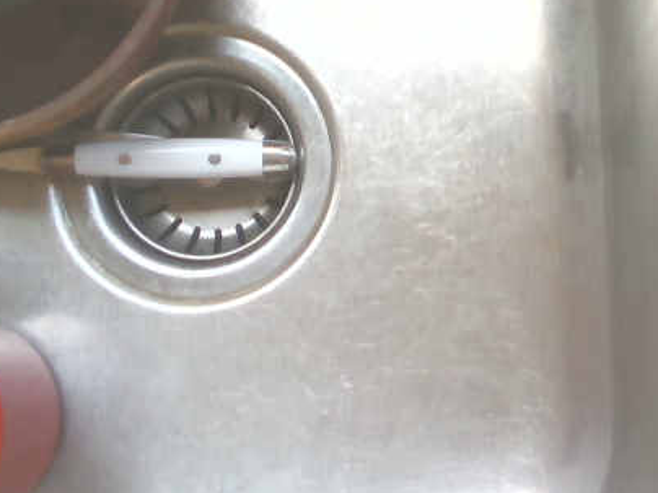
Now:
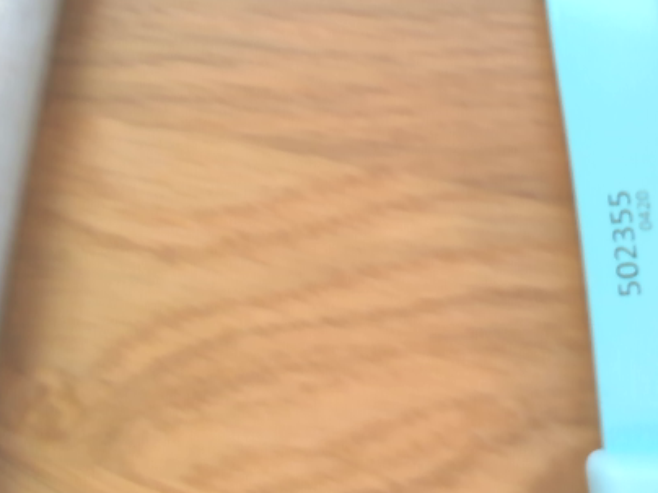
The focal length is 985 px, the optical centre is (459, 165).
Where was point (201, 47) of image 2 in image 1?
out of view
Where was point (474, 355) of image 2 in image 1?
out of view
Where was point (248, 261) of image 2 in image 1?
out of view
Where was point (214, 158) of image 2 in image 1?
out of view
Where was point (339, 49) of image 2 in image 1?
out of view
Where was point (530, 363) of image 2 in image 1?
out of view
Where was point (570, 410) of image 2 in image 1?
out of view
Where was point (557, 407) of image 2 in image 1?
out of view
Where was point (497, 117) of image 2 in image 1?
out of view
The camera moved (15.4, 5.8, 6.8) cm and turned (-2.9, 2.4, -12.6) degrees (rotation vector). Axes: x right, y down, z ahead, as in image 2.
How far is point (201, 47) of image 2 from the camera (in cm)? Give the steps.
Match in image 1: out of view, so can't triangulate
Estimated depth ≈ 15.2 cm
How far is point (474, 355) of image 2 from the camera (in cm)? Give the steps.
Match in image 1: out of view, so can't triangulate
Estimated depth ≈ 15.3 cm
